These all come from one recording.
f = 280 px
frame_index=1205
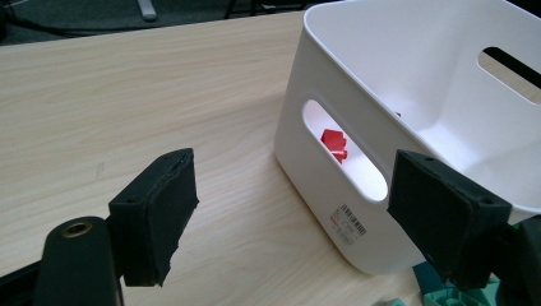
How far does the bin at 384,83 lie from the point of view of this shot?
~345 mm
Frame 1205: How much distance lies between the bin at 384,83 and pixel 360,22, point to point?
~131 mm
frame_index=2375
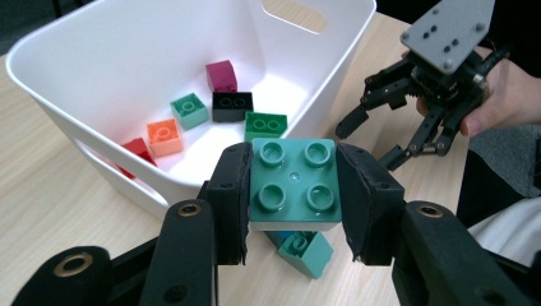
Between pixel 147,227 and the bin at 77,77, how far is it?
~144 mm
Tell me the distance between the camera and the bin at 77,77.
~216 mm
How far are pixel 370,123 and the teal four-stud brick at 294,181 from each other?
~295 mm
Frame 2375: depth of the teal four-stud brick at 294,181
~107 mm
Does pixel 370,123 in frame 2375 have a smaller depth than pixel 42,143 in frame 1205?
No
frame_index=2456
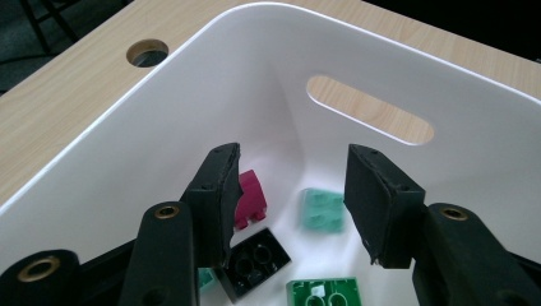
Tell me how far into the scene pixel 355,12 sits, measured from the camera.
~384 mm
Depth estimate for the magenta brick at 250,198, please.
~218 mm
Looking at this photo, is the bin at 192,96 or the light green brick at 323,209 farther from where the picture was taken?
The light green brick
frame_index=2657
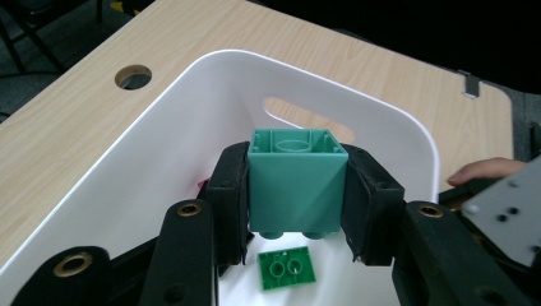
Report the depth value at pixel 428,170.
~175 mm
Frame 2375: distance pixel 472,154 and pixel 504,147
~1088 mm
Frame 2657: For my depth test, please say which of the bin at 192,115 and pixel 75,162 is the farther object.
Pixel 75,162
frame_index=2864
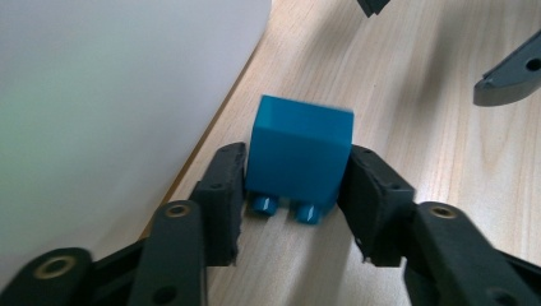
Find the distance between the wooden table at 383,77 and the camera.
~138 mm
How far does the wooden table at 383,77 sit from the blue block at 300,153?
~82 mm
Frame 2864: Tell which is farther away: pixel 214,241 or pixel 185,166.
Pixel 185,166
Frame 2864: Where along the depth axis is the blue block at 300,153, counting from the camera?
~83 mm
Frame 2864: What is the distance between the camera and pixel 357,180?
~81 mm
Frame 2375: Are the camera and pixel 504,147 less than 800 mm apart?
No
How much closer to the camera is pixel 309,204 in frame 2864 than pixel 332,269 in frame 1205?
144 mm
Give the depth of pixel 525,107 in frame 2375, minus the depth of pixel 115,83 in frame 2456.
-53 mm
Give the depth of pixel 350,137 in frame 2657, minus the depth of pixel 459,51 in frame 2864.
217 mm
